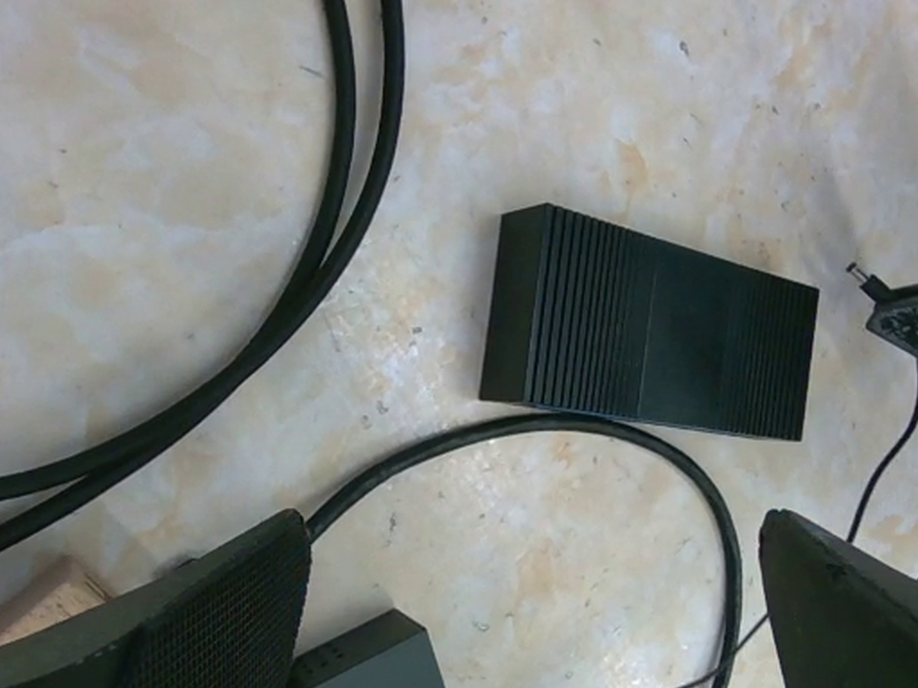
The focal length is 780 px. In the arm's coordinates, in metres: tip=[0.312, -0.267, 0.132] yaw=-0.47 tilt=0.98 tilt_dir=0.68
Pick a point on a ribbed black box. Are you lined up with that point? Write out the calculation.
Ribbed black box: at (647, 333)
Where the gripper would land if lowered straight down: (348, 487)
Offset right in the image ≈ 0.102 m
Offset up in the image ≈ 0.053 m
Image right, in the arm's axes = (cos(yaw), sin(yaw)) = (cos(-0.47), sin(-0.47)) = (0.892, -0.453)
Image up, in the arm's axes = (-sin(yaw), cos(yaw)) = (0.453, 0.892)
Move = offset right × image right + offset up × image up = 0.102 × (0.892, -0.453) + 0.053 × (0.453, 0.892) = (0.115, 0.001) m
Target = tip + move = (0.312, -0.267) + (0.115, 0.001) = (0.427, -0.266) m
Length of the move = √(0.115² + 0.001²) = 0.115 m
Lined up (within 0.02 m)? 0.115 ≥ 0.02, so no
